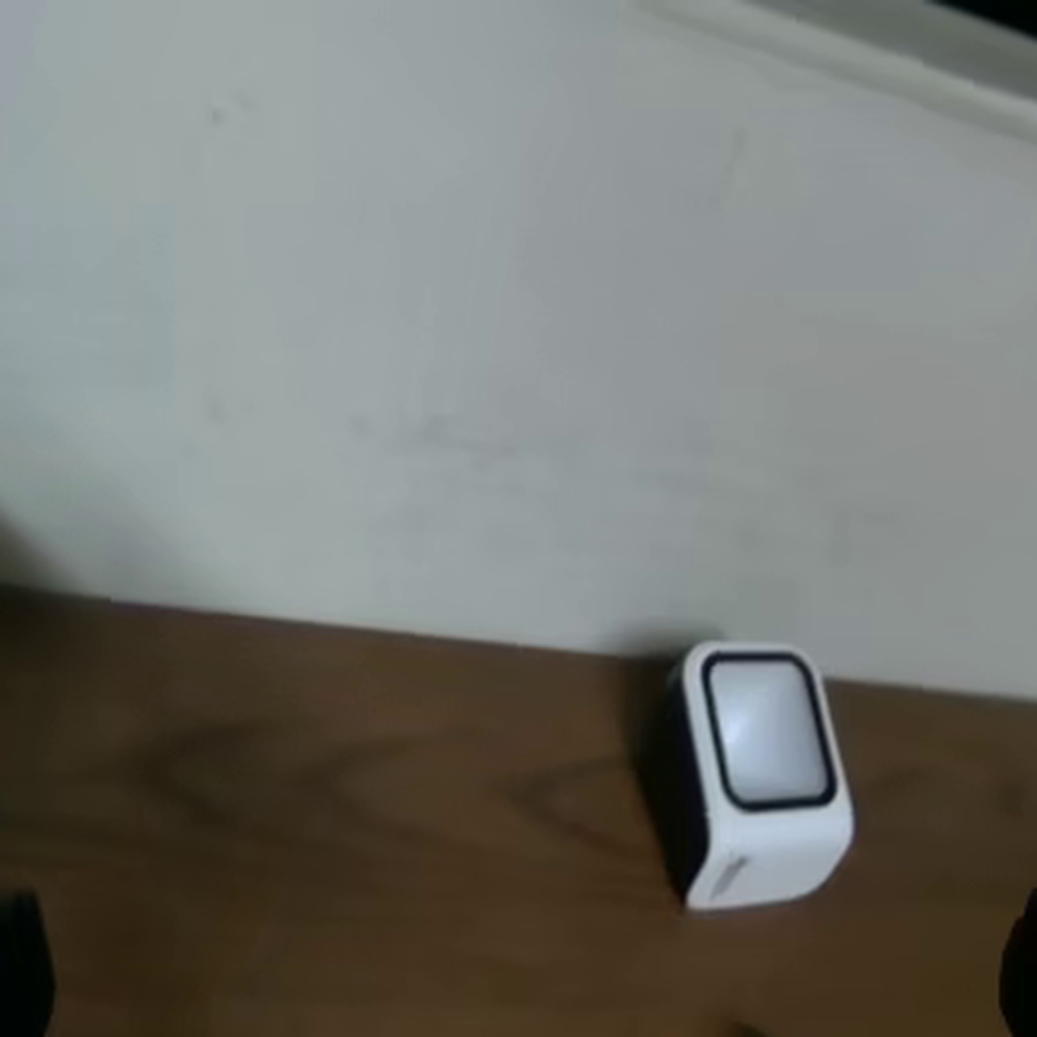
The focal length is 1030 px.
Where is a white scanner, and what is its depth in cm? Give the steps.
Position in the image: (762, 772)
Opposite edges: (711, 645), (775, 900)
Span in the image = √((775 − 711)² + (900 − 645)²) = 263 px
Real span ≈ 13.9 cm
Distance from the camera = focal length × real span / span in the image = 1030 × 13.9 / 263 = 54.4 cm
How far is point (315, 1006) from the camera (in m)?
0.45
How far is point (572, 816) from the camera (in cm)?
56.0
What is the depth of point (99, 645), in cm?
53.2
